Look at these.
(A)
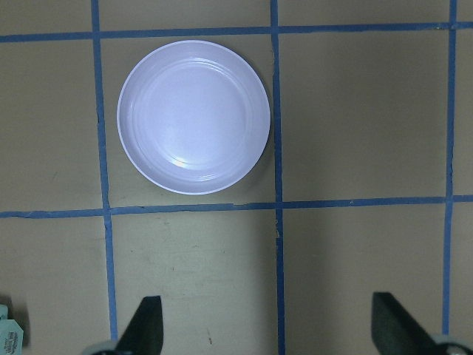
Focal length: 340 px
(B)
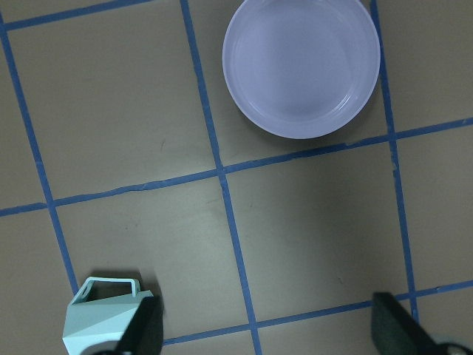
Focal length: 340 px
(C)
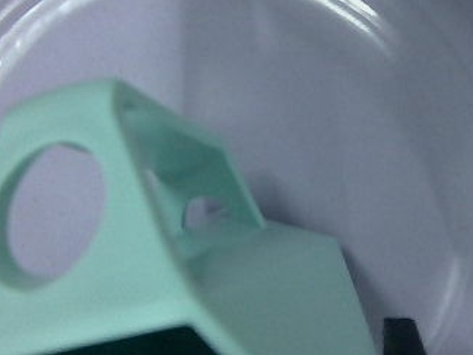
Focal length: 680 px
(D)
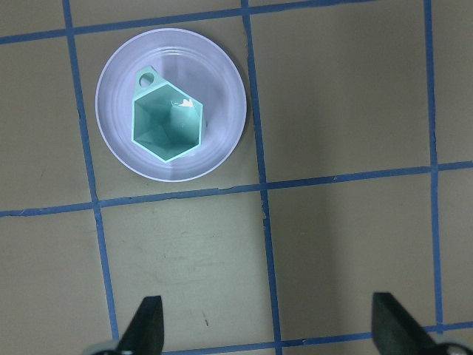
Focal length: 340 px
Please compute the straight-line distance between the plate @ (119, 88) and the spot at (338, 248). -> 38.1 centimeters
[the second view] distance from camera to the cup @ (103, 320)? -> 43.8 centimeters
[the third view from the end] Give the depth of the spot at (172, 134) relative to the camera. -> 46.9 centimeters
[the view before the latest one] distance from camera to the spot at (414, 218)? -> 18.9 centimeters
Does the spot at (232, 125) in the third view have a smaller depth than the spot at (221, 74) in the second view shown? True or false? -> true
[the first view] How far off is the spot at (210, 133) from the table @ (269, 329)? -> 29.5 centimeters
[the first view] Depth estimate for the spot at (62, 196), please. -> 48.2 centimeters
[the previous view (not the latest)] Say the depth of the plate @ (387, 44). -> 17.6 centimeters
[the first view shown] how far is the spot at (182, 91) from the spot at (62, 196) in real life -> 22.4 centimeters
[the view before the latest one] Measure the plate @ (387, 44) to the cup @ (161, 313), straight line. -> 11.1 centimeters
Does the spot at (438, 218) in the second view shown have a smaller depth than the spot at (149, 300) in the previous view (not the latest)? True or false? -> false
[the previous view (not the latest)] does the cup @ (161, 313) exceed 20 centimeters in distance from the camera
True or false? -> false
